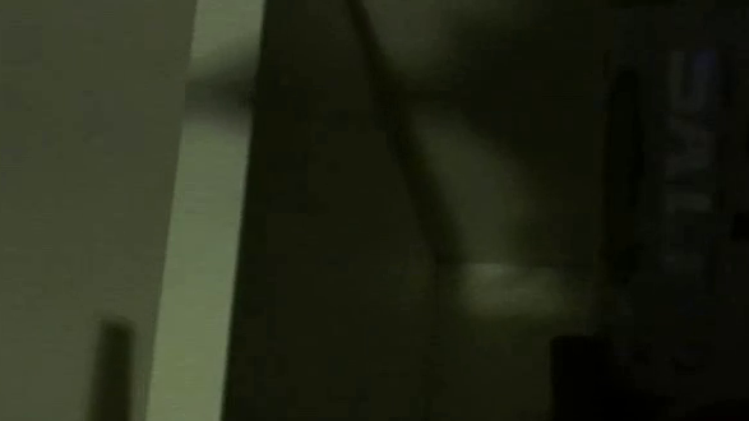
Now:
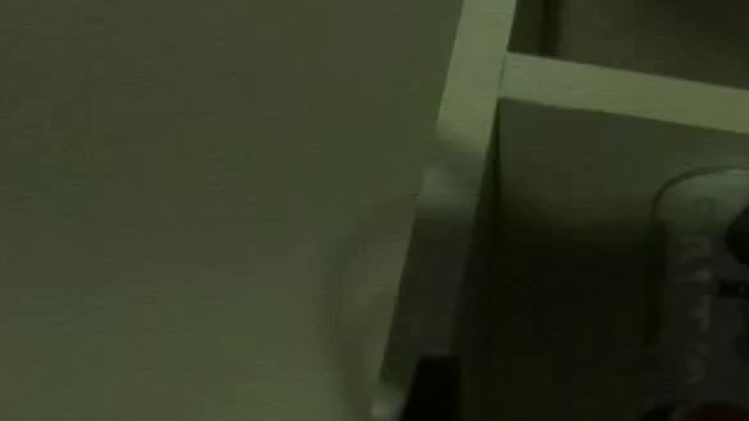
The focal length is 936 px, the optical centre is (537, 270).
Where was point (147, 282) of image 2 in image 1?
[75, 115]
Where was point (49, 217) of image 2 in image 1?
out of view
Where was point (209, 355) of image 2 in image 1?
[153, 182]
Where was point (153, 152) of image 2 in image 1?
out of view
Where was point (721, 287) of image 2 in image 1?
moved
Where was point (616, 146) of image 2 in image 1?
out of view
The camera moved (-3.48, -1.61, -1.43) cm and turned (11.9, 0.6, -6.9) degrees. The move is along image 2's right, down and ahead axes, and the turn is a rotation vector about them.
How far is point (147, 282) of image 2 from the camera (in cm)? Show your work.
Match in image 1: (75, 115)
Lens distortion: small
Without the rotation = (75, 115) rotated by (-11.9, -0.6, 6.9) degrees = (82, 256)
Parallax in x = 82 - 147 = -65 px
Pixels from centre = 82 - 537 = -455 px
Depth = (focal length × move right - pixels from centre × move ahead) / parallax = (936 × (-3.48) - (-455) × (-1.43)) / (-65) = (-3257.28 - 650.65) / (-65) = -3907.93 / (-65) = 60.1 cm
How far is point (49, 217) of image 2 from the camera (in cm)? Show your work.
Match in image 1: out of view, so can't triangulate
Estimated depth ≈ 61.3 cm
